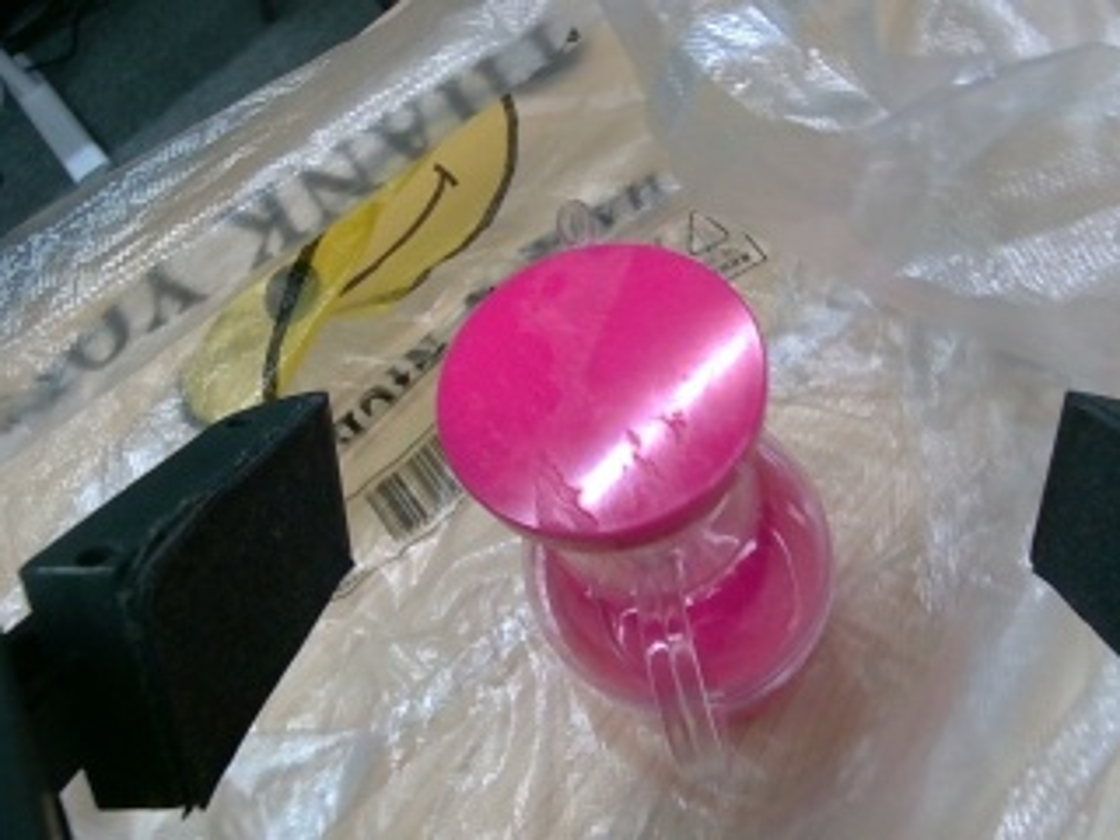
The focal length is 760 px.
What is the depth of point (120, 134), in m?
1.45
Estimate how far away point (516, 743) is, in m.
0.19
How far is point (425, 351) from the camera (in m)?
0.25
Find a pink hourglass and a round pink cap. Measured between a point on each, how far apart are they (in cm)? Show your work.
Pink hourglass: pixel (607, 446), depth ≈ 9.2 cm
Round pink cap: pixel (603, 372), depth ≈ 9.7 cm
Offset in the image plane ≈ 0.9 cm
Depth offset = 9.7 - 9.2 = 0.5 cm
Straight-line distance = √(offset in the image plane² + depth offset²) = √(0.9² + 0.5²) = 1.0 cm
